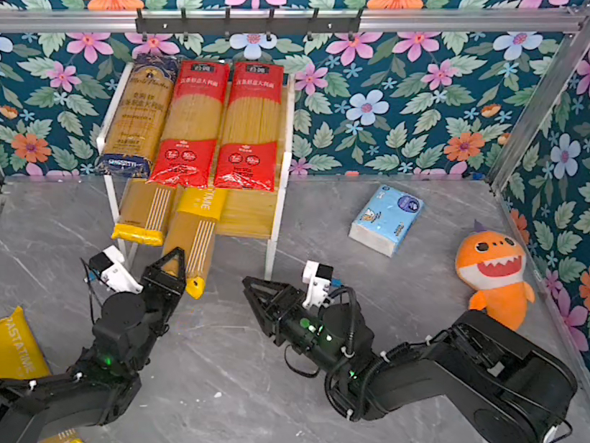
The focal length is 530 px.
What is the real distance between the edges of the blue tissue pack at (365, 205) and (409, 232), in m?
0.103
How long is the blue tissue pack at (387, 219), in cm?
14.7
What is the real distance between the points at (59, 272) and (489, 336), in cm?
80.5
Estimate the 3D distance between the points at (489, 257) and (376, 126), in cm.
36.3
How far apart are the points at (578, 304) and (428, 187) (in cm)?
38.1
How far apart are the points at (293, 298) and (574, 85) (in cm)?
71.5
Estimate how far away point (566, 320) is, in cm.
104.3
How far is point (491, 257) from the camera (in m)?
0.977
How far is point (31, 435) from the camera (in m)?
0.485
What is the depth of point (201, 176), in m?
0.750
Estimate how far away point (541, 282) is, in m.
1.106
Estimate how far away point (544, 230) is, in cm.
111.2
